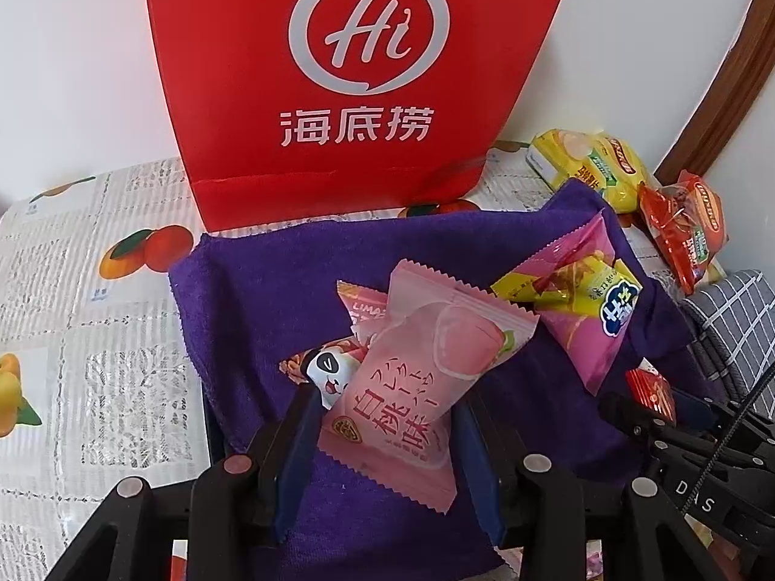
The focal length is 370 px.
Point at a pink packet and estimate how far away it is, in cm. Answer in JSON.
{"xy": [444, 332], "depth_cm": 11.5}
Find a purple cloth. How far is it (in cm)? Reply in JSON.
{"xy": [255, 299], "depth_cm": 21.9}
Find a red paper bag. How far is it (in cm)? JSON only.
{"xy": [349, 34], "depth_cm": 15.4}
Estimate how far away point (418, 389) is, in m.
0.111
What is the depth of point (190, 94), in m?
0.161
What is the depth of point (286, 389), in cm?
20.1
